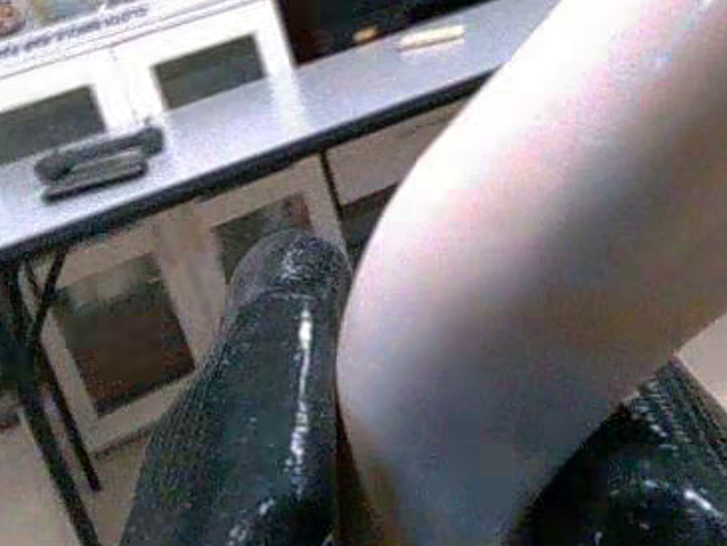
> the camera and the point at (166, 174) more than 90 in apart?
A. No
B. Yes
A.
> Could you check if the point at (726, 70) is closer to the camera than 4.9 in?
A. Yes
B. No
A.
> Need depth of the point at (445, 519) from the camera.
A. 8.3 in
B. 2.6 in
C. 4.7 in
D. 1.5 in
B.
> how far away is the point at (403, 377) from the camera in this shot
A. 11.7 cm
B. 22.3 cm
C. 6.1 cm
C.
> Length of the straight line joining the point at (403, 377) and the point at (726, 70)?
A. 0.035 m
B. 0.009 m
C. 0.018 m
A.
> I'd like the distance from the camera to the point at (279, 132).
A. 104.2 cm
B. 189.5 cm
A.
